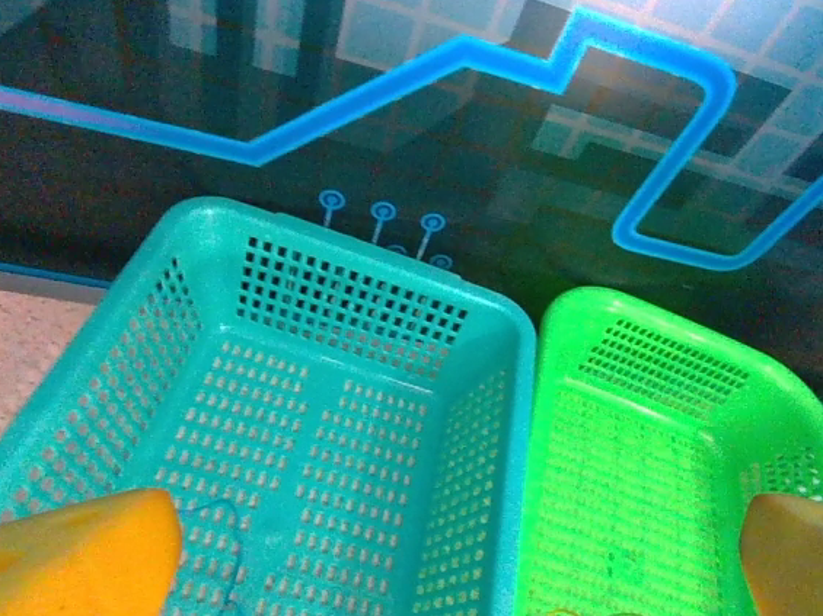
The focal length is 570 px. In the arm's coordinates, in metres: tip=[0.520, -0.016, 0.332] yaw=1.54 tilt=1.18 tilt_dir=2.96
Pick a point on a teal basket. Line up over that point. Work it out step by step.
Teal basket: pixel (348, 258)
Going straight down, the gripper lands: below the picture
Offset right in the picture ≈ -0.009 m
Offset up in the picture ≈ 0.250 m
Picture right, in the arm's axes = (cos(yaw), sin(yaw)) = (cos(1.54), sin(1.54)) = (0.031, 1.000)
Picture up, in the arm's axes = (-sin(yaw), cos(yaw)) = (-1.000, 0.031)
Move = offset right · picture right + offset up · picture up = -0.009 · (0.031, 1.000) + 0.250 · (-1.000, 0.031) = (-0.250, -0.001) m
Goal = tip + move = (0.520, -0.016) + (-0.250, -0.001) = (0.270, -0.017) m
Length of the move = √((-0.250)² + (-0.001)²) = 0.250 m
Lined up already (within 0.02 m)? 0.250 ≥ 0.02, so no
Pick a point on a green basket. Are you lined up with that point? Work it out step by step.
Green basket: pixel (669, 360)
Going straight down, the gripper lands: below the picture
Offset right in the picture ≈ 0.281 m
Offset up in the picture ≈ 0.252 m
Picture right, in the arm's axes = (cos(yaw), sin(yaw)) = (cos(1.54), sin(1.54)) = (0.031, 1.000)
Picture up, in the arm's axes = (-sin(yaw), cos(yaw)) = (-1.000, 0.031)
Move = offset right · picture right + offset up · picture up = 0.281 · (0.031, 1.000) + 0.252 · (-1.000, 0.031) = (-0.243, 0.289) m
Goal = tip + move = (0.520, -0.016) + (-0.243, 0.289) = (0.277, 0.273) m
Length of the move = √((-0.243)² + 0.289²) = 0.378 m
Lined up (within 0.02 m)? 0.378 ≥ 0.02, so no
